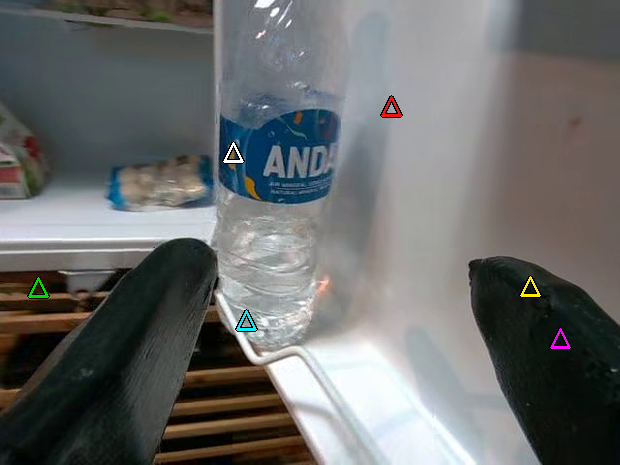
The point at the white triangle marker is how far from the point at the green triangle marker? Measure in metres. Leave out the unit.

0.310

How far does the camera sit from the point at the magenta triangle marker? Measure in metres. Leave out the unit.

0.067

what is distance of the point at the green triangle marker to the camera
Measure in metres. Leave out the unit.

0.382

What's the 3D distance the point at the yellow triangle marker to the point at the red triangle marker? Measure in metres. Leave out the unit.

0.166

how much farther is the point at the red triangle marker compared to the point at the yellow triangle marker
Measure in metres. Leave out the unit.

0.145

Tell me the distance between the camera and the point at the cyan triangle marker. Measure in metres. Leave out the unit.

0.239

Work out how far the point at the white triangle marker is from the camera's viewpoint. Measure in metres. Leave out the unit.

0.194

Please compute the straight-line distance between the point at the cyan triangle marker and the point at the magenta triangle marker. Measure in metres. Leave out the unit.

0.194

